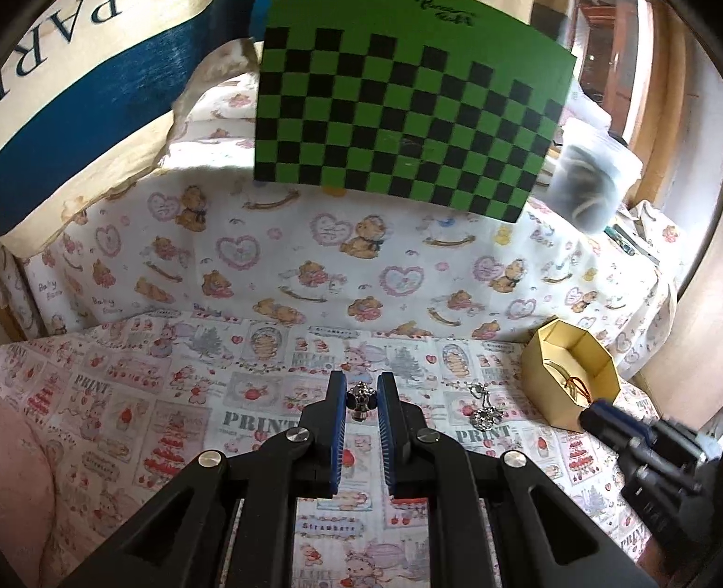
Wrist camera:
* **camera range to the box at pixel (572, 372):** 26.1 cm
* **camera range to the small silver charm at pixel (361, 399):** 12.3 cm
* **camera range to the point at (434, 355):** 25.7 cm
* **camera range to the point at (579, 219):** 21.6 cm
